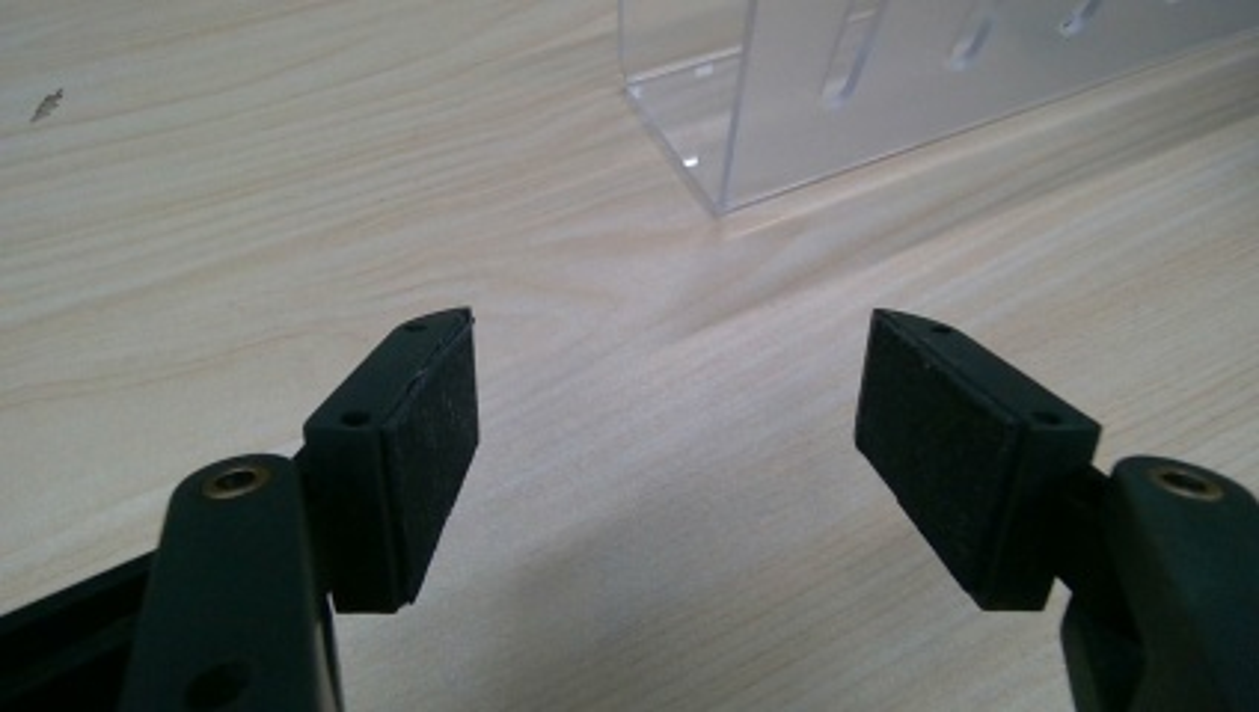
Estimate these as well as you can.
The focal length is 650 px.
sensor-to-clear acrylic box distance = 15 centimeters
